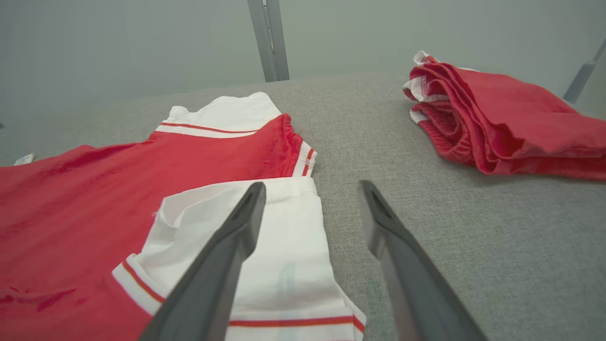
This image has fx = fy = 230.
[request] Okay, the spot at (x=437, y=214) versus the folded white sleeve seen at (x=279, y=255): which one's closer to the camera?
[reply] folded white sleeve seen at (x=279, y=255)
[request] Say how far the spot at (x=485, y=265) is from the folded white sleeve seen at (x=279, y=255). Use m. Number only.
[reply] 0.136
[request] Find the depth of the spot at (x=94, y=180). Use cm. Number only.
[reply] 22.9
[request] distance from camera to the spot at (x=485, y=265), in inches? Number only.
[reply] 5.9
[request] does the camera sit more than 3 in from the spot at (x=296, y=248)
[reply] Yes.
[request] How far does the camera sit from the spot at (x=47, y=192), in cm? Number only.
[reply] 22.6
